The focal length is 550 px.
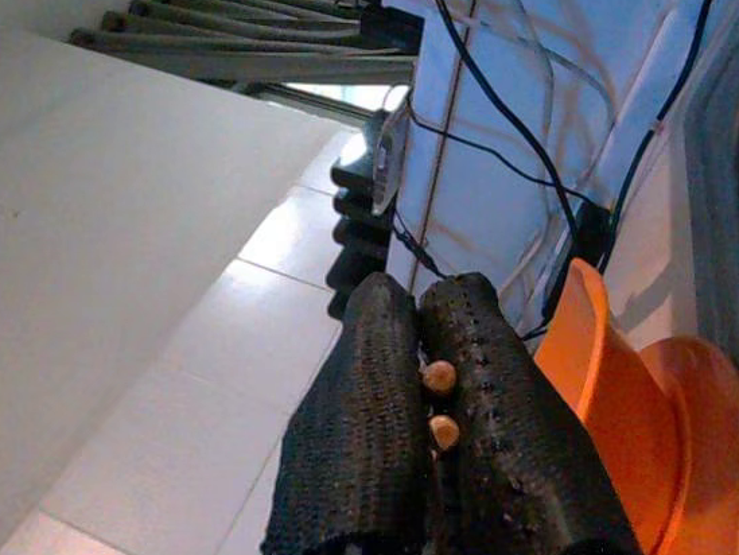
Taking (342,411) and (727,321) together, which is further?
(727,321)

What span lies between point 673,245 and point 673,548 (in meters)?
0.222

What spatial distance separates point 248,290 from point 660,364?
950 mm

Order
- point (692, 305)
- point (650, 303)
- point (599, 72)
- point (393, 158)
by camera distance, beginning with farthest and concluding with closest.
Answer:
point (393, 158)
point (599, 72)
point (650, 303)
point (692, 305)

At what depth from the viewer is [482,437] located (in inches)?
2.48

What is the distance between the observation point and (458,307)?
84mm

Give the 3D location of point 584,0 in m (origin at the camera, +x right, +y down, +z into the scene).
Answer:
(0.186, -0.239, 0.448)

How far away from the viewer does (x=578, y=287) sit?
0.930ft

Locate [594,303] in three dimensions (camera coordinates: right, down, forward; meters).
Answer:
(0.105, 0.012, 0.247)

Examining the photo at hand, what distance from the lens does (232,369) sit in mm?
1035

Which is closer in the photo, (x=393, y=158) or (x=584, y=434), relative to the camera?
(x=584, y=434)

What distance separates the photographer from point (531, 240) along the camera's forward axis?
65.0cm

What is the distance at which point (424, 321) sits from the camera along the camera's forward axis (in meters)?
0.089

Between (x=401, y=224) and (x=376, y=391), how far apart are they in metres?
0.633

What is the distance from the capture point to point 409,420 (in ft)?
0.207

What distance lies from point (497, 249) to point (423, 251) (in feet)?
0.323

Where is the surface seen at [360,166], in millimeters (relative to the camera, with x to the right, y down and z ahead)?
(-13, -151, 727)

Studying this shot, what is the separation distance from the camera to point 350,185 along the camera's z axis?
743 millimetres

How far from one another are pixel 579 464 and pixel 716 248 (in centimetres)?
30.0

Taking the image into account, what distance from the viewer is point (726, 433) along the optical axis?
0.200 metres

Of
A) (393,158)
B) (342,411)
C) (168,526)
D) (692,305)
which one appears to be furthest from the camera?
(168,526)

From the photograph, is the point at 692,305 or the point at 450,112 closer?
the point at 692,305
